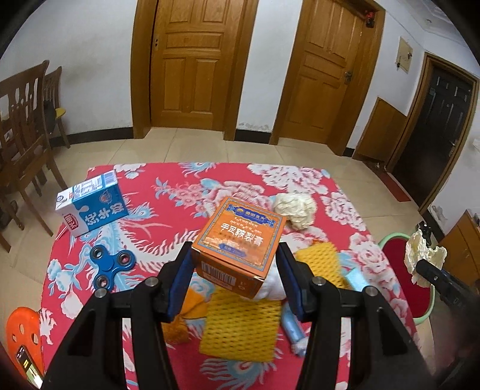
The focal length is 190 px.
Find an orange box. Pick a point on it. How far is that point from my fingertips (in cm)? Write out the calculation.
Where the fingertips would meet: at (237, 246), depth: about 13.1 cm
Orange box: at (234, 249), depth: about 9.9 cm
Forward = object depth - fingertip depth = 9.9 - 13.1 = -3.2 cm
Right of the fingertips: about -0.2 cm
Down from the fingertips: about -0.7 cm
Total distance = sqrt(forward^2 + right^2 + down^2) = sqrt((-3.2)^2 + (-0.2)^2 + (-0.7)^2) = 3.3 cm
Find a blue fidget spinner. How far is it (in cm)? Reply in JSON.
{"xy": [110, 264], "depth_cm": 17.9}
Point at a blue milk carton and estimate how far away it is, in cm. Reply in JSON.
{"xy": [92, 203], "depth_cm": 19.7}
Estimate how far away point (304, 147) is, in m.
1.88
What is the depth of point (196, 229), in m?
0.26
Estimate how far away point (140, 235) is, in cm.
23.0
